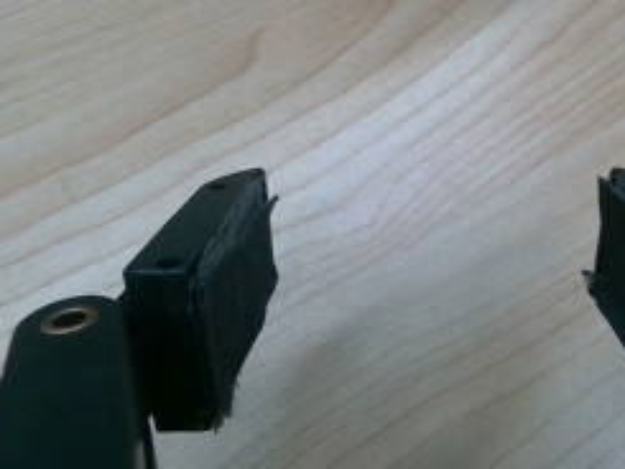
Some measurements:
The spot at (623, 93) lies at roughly 14.6 centimeters from the camera.
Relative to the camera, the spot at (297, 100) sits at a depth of 15.7 centimeters.
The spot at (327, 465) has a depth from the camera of 11.1 centimeters.
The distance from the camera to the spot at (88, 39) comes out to 17.6 centimeters.
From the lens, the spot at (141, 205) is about 14.6 centimeters away.
